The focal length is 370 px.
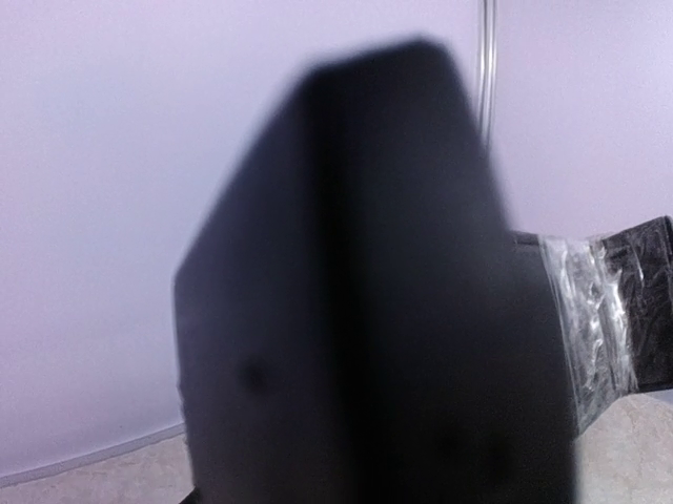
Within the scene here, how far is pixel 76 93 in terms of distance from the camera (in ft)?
0.858

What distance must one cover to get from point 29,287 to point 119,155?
0.159 m

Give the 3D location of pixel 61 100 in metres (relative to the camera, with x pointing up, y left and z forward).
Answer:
(0.139, 0.252, 0.254)

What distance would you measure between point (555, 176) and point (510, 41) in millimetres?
289

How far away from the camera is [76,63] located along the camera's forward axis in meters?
0.251

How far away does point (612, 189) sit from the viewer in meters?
0.526

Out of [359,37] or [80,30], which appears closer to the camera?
[80,30]

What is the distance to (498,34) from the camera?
2.039 feet

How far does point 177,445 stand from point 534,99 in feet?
2.655

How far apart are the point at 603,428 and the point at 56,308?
694 mm

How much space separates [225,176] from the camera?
390 millimetres

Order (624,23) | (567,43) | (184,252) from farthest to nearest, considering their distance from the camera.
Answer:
(567,43) → (624,23) → (184,252)

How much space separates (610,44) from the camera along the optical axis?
1.504 feet

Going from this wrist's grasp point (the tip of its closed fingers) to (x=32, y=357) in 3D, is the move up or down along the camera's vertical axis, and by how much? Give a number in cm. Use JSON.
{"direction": "down", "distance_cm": 5.8}

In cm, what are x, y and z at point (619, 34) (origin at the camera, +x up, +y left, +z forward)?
(38.5, -49.7, 43.8)

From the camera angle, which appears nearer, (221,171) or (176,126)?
(176,126)

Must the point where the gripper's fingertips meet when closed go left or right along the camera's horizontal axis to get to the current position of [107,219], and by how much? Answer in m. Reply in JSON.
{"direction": "left", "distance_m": 0.227}

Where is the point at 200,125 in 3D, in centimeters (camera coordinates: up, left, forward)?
(13.3, 14.3, 35.5)

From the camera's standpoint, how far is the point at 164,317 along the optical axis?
38.2 cm

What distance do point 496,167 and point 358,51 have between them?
0.401 meters

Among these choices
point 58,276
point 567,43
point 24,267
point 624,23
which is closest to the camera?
point 24,267

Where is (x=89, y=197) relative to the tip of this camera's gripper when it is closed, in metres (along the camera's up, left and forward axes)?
(0.103, 0.238, 0.204)

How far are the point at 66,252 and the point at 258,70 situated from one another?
0.920 ft

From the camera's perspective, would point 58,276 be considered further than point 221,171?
No

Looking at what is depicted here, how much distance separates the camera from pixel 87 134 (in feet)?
0.923

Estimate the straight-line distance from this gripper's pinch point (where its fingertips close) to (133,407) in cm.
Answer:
39.9

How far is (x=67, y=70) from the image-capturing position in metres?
0.249
